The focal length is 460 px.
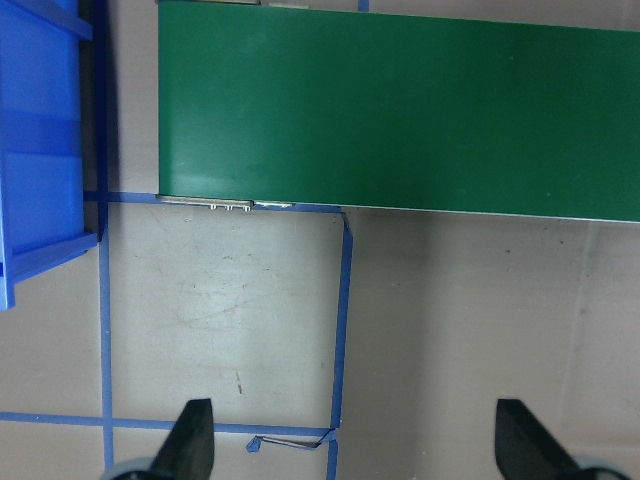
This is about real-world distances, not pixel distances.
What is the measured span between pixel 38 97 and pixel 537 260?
0.471 m

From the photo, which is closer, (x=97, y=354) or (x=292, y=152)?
(x=292, y=152)

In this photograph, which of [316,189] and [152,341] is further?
[152,341]

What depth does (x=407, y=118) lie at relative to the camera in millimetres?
374

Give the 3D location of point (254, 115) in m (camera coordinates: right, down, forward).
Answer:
(-0.055, -0.101, 0.372)

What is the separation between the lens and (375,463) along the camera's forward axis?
503mm

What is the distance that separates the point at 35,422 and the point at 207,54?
421 mm

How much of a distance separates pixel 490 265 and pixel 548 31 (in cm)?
21.6

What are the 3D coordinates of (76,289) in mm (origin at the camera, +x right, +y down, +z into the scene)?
(-248, 48, 466)

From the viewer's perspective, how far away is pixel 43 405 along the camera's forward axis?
48.8cm

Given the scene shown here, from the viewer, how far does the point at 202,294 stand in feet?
1.536

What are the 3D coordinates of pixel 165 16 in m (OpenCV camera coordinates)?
(-0.121, -0.174, 0.357)

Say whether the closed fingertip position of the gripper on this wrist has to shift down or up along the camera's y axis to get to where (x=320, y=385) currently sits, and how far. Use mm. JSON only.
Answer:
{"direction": "down", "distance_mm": 93}

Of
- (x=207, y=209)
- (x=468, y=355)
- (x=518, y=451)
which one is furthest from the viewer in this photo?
(x=468, y=355)

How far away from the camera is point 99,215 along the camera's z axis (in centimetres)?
45.3

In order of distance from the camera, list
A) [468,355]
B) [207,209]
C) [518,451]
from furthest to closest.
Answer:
[468,355]
[207,209]
[518,451]

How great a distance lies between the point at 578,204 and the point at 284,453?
1.247ft

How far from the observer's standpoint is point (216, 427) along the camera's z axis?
49.3 cm

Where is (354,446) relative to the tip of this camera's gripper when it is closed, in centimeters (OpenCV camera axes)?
(2.2, 16.3, 33.9)

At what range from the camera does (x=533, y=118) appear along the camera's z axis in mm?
375

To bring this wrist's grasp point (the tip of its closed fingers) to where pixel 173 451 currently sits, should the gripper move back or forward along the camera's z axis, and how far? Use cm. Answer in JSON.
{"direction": "back", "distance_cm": 4.6}

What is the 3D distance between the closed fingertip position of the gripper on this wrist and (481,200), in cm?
26.9

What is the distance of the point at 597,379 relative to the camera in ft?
1.605

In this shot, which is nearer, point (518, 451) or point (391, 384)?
point (518, 451)

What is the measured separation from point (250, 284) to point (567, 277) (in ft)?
1.052

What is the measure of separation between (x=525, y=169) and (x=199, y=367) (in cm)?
36.5

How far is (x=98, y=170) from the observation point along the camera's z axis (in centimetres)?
44.6
